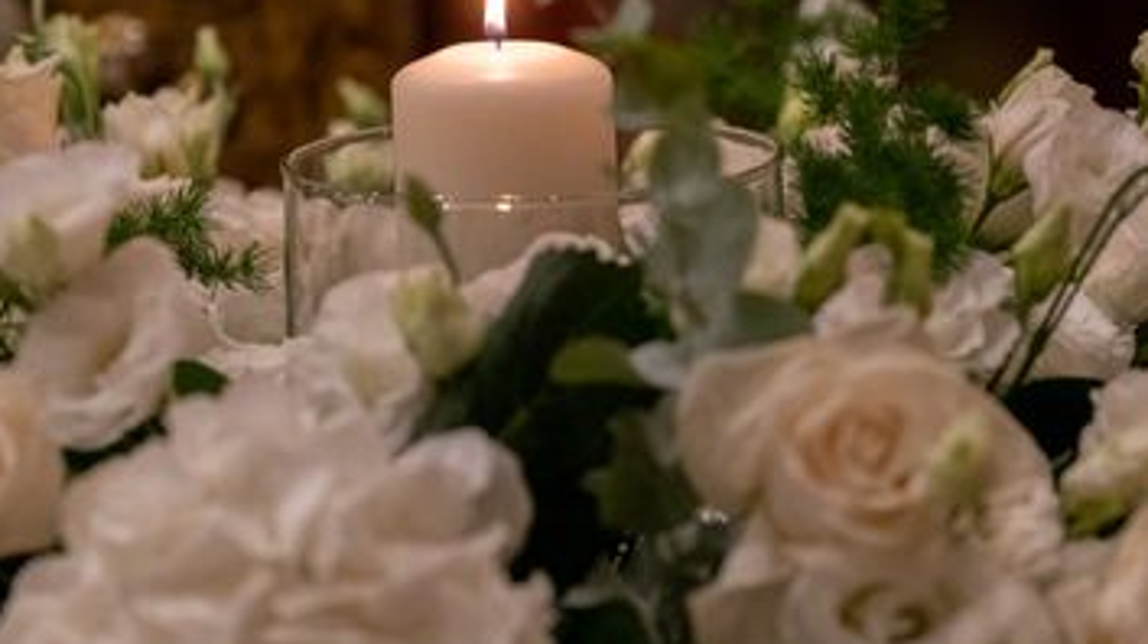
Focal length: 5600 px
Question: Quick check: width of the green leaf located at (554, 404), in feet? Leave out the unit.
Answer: 0.2

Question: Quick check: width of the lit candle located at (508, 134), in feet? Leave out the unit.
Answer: 0.2

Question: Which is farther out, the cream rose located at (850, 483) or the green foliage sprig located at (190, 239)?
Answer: green foliage sprig

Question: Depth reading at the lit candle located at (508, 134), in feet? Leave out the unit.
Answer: 5.4

